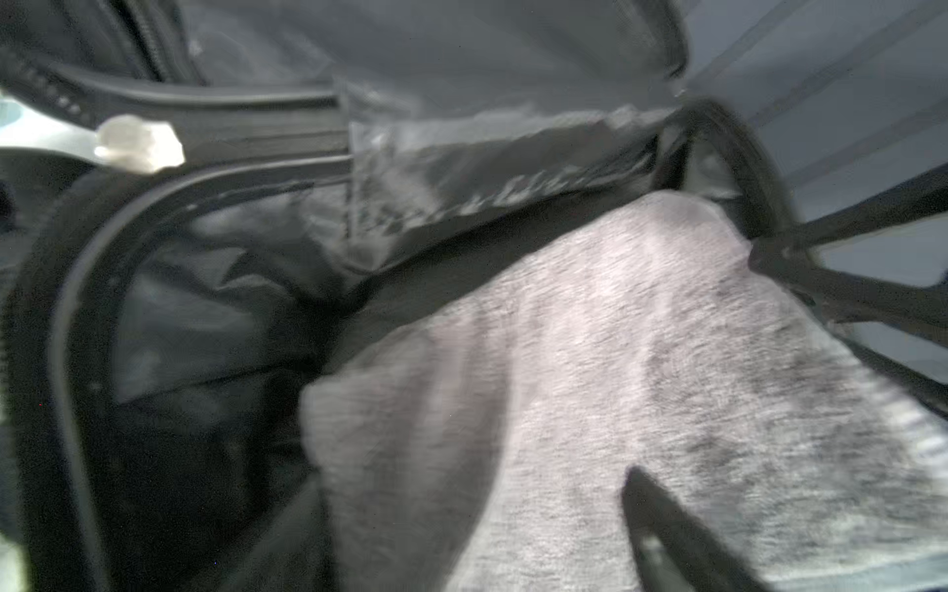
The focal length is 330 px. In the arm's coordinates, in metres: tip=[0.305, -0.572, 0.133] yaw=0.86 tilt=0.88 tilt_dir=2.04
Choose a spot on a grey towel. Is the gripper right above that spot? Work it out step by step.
Grey towel: pixel (627, 352)
Where the gripper would land: (466, 486)
Error right in the picture ≈ 0.100 m
Error up in the picture ≈ 0.048 m
Picture right, in the arm's axes = (cos(yaw), sin(yaw)) = (cos(0.86), sin(0.86)) = (0.652, 0.758)
Picture up, in the arm's axes = (-sin(yaw), cos(yaw)) = (-0.758, 0.652)
Move = error right × picture right + error up × picture up = 0.100 × (0.652, 0.758) + 0.048 × (-0.758, 0.652) = (0.029, 0.107) m
Goal = tip + move = (0.305, -0.572) + (0.029, 0.107) = (0.334, -0.465) m
Distance to move = √(0.029² + 0.107²) = 0.111 m
Lined up (within 0.02 m)? 0.111 ≥ 0.02, so no
